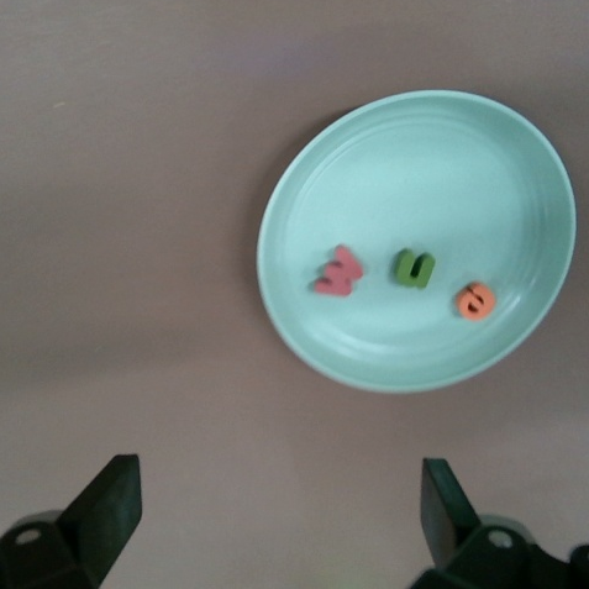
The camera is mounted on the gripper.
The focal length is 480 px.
width of the round pale mint-green shallow plate seen at (417, 145) (cm) = 19.7
